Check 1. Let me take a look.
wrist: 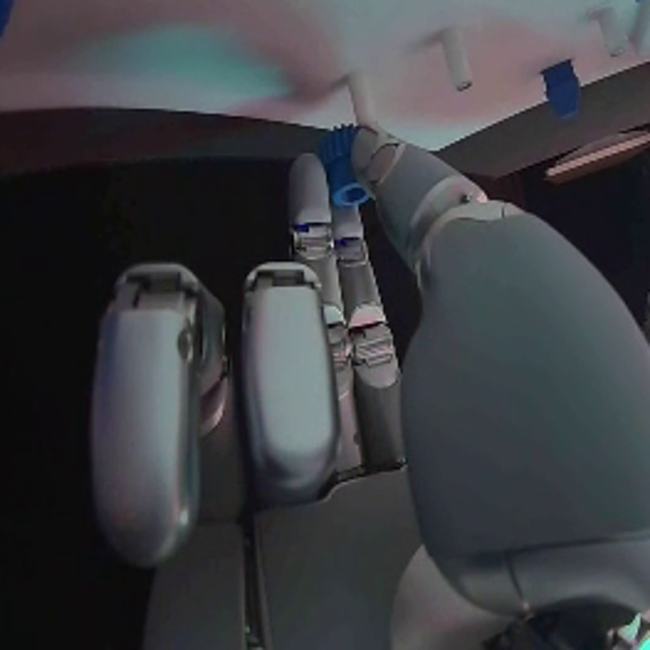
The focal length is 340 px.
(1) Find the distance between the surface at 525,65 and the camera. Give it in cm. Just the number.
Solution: 12.9
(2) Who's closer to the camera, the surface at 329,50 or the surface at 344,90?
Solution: surface at 329,50
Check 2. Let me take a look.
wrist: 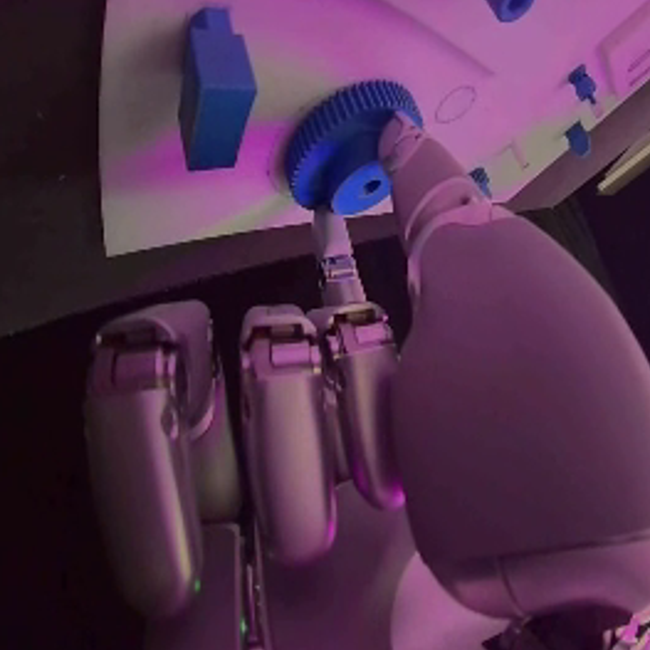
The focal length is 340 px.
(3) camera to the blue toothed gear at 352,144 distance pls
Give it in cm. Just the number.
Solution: 11.6
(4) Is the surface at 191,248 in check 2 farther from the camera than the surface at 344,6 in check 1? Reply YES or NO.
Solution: YES
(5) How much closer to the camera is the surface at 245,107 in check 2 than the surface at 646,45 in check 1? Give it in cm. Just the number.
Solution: 2.2
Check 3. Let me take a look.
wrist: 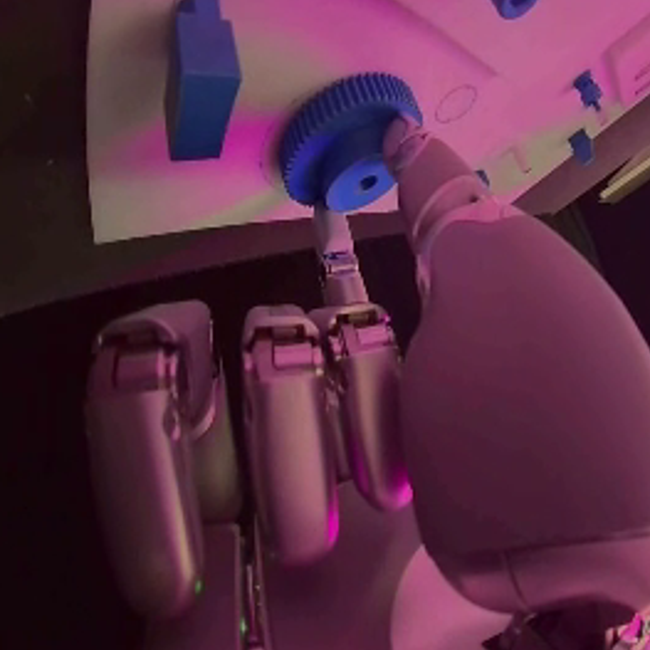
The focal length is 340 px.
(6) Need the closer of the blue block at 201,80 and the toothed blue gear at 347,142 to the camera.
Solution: blue block
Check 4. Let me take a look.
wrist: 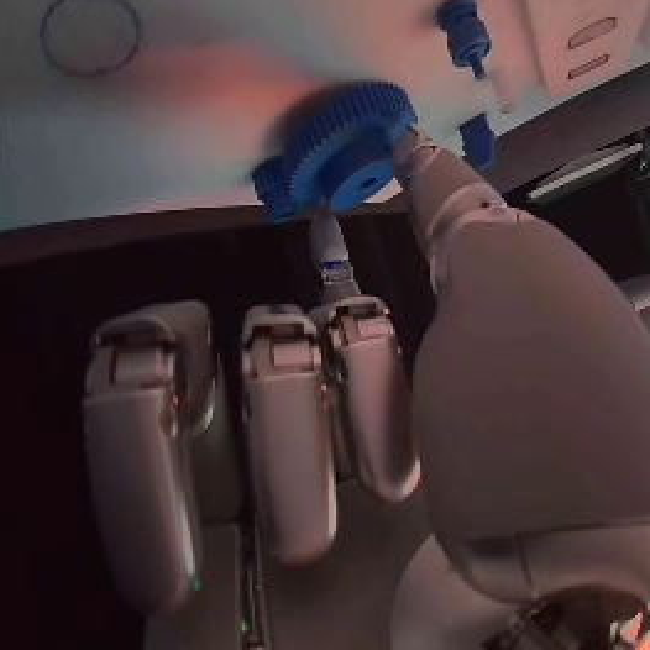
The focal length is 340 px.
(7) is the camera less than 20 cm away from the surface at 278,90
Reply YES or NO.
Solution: YES
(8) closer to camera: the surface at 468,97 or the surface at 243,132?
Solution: surface at 243,132
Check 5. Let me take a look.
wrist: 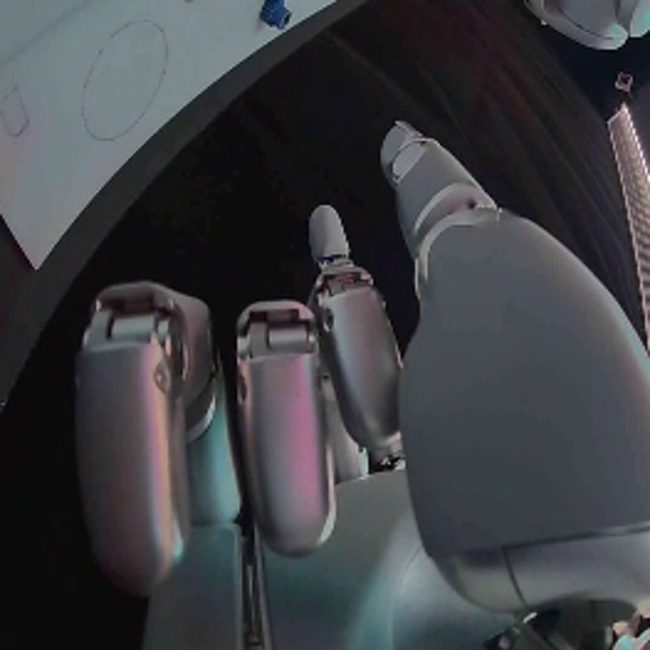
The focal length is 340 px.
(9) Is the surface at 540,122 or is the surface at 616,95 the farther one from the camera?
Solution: surface at 616,95
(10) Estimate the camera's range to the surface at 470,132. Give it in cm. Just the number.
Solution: 85.5
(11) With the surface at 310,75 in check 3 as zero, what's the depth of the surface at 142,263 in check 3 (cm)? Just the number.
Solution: 6.4
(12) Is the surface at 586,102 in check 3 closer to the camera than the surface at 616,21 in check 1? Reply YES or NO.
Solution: NO
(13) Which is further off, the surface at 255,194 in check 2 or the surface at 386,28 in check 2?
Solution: surface at 255,194 in check 2
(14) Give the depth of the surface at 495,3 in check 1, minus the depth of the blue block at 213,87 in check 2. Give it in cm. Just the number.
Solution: 2.0
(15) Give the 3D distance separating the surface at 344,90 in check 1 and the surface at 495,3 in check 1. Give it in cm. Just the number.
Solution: 6.8
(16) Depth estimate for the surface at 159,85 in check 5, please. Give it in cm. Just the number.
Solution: 19.6
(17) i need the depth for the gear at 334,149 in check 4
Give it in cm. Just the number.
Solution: 12.1
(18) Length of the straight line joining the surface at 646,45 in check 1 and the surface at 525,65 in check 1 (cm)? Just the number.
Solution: 7.3
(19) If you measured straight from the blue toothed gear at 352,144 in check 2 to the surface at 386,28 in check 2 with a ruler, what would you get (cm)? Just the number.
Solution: 3.7
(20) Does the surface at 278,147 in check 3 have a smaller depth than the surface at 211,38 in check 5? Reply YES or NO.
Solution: YES
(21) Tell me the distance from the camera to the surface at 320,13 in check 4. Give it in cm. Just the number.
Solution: 7.5
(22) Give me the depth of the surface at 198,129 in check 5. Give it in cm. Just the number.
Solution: 30.0
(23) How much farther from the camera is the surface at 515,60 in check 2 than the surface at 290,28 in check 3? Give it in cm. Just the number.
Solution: 3.2
